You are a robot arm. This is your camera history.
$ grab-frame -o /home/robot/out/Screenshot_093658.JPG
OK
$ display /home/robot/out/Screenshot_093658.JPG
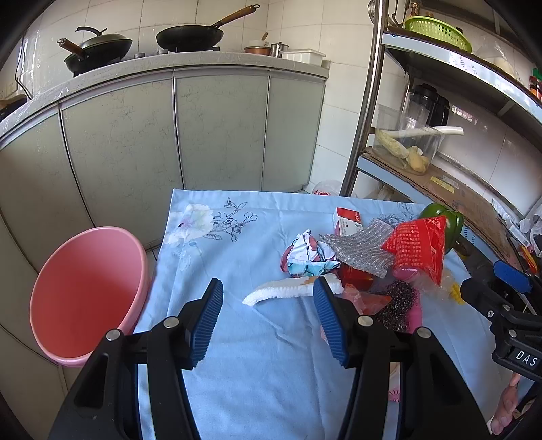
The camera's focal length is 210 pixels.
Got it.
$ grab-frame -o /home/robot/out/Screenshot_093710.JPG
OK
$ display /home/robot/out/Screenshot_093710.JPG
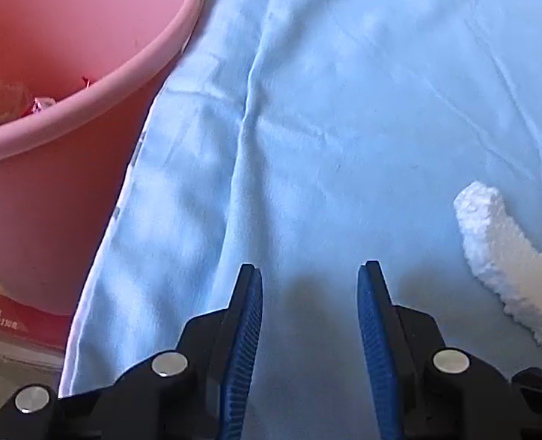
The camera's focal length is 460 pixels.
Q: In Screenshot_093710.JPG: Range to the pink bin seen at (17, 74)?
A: Looks like 0.331m.
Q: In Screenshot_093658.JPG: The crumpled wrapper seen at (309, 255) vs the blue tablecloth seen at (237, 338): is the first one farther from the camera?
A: Yes.
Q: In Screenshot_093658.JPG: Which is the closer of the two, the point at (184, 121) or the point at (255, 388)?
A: The point at (255, 388), by the look of it.
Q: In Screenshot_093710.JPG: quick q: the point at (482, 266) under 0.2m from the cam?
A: Yes.
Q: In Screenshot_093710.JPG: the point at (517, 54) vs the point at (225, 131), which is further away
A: The point at (517, 54) is further away.
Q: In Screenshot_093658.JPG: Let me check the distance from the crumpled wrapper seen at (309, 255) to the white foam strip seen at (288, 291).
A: I'd say 0.049m.
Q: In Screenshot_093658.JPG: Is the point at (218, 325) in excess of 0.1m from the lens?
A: Yes.
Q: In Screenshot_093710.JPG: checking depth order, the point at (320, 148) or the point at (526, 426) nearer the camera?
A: The point at (526, 426), I think.
